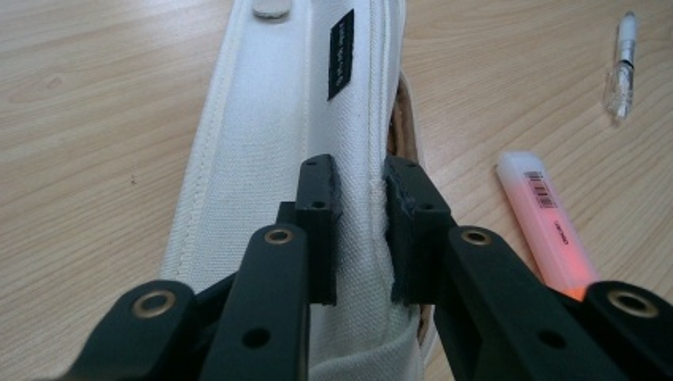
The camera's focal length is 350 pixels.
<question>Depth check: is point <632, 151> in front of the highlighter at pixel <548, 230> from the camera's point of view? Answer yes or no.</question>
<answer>No.</answer>
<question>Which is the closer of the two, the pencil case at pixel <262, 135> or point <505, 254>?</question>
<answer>point <505, 254></answer>
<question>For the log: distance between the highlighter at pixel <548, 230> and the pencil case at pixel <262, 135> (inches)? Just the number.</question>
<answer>6.3</answer>
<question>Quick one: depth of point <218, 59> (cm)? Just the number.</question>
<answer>21.8</answer>
